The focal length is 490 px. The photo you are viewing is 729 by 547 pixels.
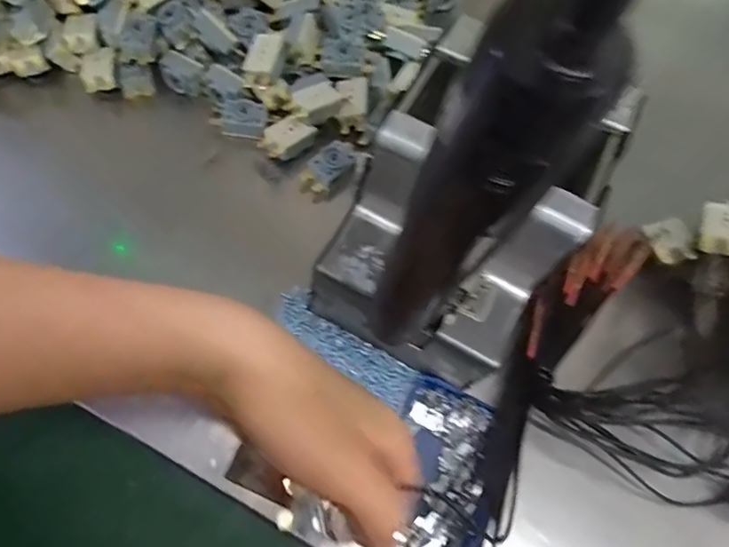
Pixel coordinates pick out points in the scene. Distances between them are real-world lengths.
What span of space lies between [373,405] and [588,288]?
0.731 feet

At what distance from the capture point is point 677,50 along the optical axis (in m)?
0.553

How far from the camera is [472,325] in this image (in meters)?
0.301

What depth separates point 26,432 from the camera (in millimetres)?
404

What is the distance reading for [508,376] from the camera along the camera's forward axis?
368 mm

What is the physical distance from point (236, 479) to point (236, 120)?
0.968 ft

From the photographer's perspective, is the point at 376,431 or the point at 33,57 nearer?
the point at 376,431

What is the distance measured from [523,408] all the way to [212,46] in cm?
39.6

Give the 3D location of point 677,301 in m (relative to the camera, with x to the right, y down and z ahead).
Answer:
(0.261, 0.024, 0.439)

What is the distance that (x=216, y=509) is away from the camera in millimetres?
504

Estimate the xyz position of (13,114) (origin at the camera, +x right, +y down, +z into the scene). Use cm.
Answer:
(-33.8, -15.3, 44.6)

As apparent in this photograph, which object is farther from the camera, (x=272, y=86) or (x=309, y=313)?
(x=272, y=86)

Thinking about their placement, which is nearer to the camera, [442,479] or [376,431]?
[376,431]

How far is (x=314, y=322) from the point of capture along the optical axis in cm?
36.7

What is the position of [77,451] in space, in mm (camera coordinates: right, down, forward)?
(-268, 167, 439)

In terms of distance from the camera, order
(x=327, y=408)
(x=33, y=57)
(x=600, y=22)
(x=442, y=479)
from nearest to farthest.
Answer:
1. (x=600, y=22)
2. (x=327, y=408)
3. (x=442, y=479)
4. (x=33, y=57)

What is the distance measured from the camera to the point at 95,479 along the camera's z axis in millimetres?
453

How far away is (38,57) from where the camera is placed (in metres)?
0.420

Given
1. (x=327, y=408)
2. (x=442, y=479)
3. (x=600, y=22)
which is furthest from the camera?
(x=442, y=479)

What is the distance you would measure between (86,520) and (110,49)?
444 millimetres

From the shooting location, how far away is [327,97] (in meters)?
0.426

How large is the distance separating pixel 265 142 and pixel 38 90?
0.784 feet

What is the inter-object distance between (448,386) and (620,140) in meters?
0.186
